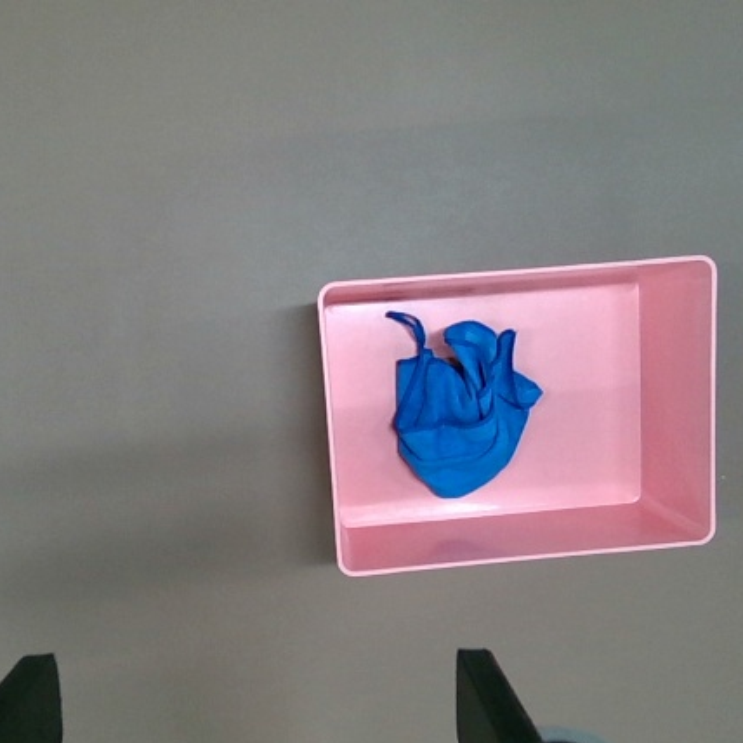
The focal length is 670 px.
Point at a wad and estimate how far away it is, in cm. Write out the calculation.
Location: (455, 417)
Edges: (461, 322), (472, 490)
Size in the image = √((472 − 461)² + (490 − 322)²) = 168 px
Actual size ≈ 16.0 cm
Distance from the camera = focal length × actual size / size in the image = 670 × 16.0 / 168 = 63.8 cm
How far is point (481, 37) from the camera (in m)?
0.59
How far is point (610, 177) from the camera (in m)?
0.61
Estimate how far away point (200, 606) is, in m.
0.67
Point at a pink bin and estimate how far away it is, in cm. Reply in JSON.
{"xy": [681, 400], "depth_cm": 58.8}
